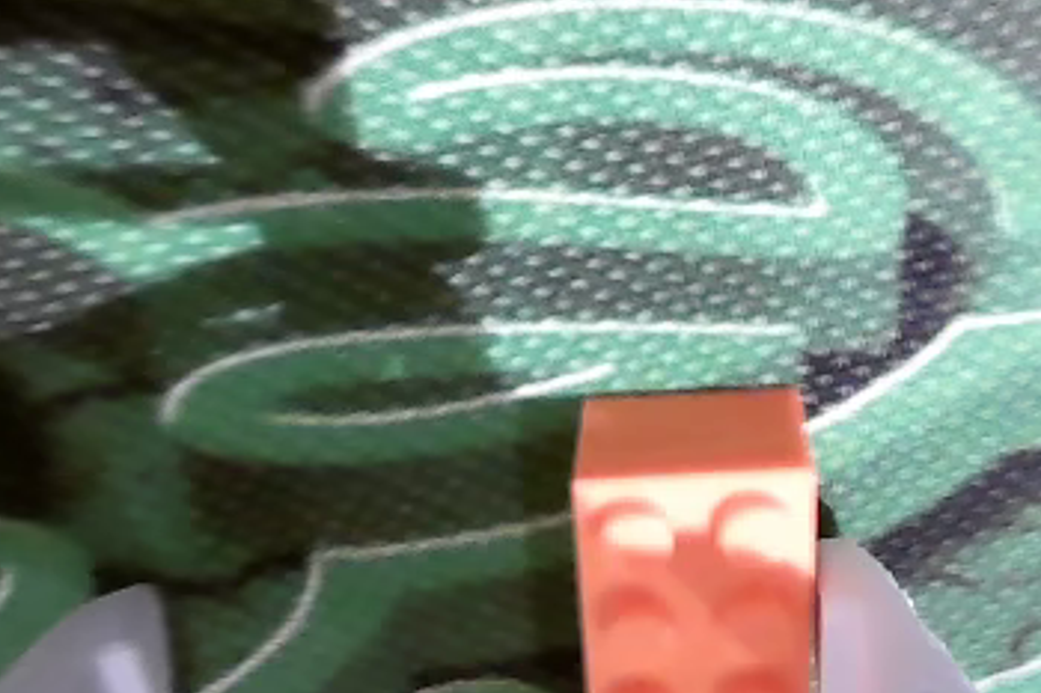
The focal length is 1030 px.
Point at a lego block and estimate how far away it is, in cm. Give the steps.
Location: (691, 495)
Edge pixels: (585, 620), (814, 607)
Apparent size = √((814 - 585)² + (620 - 607)²) = 229 px
Real size ≈ 1.7 cm
Distance from the camera = focal length × real size / apparent size = 1030 × 1.7 / 229 = 7.6 cm
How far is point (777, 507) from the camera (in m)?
0.072
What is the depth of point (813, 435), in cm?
8.1
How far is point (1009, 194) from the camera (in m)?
0.075
